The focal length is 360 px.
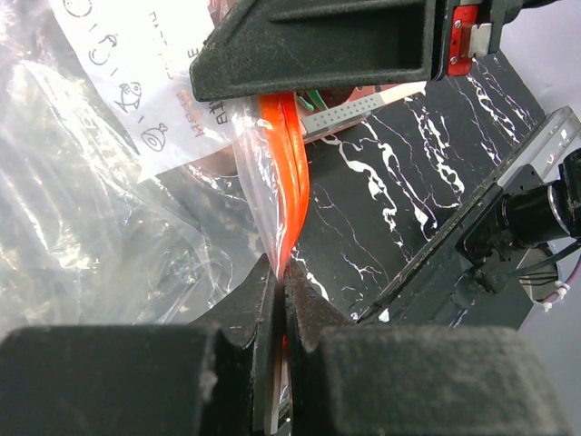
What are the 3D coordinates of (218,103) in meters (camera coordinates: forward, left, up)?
(0.131, 0.024, 0.043)

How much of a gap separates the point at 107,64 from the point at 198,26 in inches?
1.57

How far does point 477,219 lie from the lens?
40.2 centimetres

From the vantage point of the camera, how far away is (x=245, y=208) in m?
0.28

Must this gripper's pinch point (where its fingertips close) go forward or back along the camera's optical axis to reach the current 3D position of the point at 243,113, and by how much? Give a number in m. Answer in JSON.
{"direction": "back", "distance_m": 0.020}

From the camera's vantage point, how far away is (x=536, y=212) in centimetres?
37.5

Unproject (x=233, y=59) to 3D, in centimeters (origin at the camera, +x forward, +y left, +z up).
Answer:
(11.7, 1.7, 5.3)

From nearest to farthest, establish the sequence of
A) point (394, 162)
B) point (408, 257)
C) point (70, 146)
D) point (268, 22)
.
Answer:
1. point (268, 22)
2. point (70, 146)
3. point (408, 257)
4. point (394, 162)

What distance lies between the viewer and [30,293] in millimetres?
212

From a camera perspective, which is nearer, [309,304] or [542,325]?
[309,304]

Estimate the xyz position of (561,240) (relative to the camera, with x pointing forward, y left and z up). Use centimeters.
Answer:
(45.9, -36.2, -2.6)

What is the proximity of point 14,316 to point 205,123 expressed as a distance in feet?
0.57

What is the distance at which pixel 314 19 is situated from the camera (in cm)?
11.5

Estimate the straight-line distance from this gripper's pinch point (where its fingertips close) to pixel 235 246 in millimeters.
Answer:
132

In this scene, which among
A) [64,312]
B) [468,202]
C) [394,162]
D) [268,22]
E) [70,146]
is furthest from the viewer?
[468,202]

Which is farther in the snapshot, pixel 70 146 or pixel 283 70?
pixel 70 146

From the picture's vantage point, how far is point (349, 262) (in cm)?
31.5

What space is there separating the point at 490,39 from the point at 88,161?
0.787ft

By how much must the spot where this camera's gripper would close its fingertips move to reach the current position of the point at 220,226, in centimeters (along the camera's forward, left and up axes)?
(12.6, 4.7, 1.4)

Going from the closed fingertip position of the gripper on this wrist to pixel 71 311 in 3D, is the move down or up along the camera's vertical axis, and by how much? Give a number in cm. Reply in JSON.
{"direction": "down", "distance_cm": 3.7}

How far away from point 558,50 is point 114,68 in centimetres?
64.3

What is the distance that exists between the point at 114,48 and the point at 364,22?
0.09 meters

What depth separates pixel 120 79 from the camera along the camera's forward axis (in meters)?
0.14

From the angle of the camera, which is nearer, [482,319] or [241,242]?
[241,242]

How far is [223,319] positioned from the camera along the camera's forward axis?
0.08 metres

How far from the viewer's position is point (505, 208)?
40.8 centimetres
